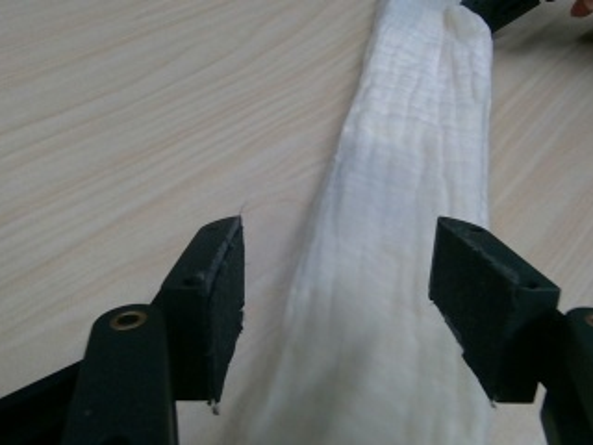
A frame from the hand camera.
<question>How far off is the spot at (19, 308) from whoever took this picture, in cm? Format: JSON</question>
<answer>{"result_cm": 14.7}</answer>
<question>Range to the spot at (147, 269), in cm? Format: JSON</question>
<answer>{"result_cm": 15.8}</answer>
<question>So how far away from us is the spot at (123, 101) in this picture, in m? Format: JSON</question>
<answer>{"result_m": 0.212}</answer>
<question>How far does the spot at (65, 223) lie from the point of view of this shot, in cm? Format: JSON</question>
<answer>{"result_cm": 16.8}</answer>
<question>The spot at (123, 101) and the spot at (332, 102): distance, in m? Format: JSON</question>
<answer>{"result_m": 0.111}</answer>
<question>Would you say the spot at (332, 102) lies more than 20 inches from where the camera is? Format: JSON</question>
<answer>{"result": false}</answer>
